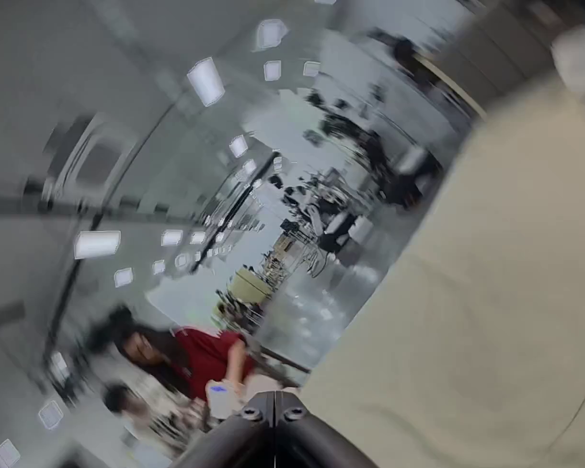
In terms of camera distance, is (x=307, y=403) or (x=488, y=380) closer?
(x=488, y=380)

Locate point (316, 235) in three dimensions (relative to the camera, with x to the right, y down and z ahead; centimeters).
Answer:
(38.5, 1.8, 428.4)

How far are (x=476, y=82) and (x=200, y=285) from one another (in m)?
6.100

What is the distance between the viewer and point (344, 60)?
2.550 meters

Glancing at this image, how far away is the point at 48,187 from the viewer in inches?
95.16

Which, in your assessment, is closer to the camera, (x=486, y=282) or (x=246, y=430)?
(x=246, y=430)

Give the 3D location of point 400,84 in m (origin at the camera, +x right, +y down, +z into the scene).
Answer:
(1.093, -1.543, 2.401)

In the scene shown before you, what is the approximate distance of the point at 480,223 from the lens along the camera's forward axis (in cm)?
56.2

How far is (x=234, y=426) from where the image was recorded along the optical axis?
7.0 centimetres

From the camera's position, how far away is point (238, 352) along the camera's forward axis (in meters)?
1.239

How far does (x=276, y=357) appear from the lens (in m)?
1.592

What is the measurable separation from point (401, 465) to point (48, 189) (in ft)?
12.865

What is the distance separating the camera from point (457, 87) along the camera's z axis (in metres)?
0.976

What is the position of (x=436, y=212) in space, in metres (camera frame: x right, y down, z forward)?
(0.470, -0.081, 0.820)

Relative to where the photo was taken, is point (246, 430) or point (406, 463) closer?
point (246, 430)

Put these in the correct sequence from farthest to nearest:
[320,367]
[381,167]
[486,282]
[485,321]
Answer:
[381,167]
[320,367]
[486,282]
[485,321]

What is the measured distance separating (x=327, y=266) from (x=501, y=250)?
12.374 ft

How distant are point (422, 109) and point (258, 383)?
2.960 m

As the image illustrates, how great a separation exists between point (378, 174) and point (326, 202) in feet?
5.950

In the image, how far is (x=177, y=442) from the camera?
4.304 ft

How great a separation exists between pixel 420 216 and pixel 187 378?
2028 millimetres

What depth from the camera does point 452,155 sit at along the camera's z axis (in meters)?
2.137

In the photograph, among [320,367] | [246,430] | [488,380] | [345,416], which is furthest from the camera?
[320,367]
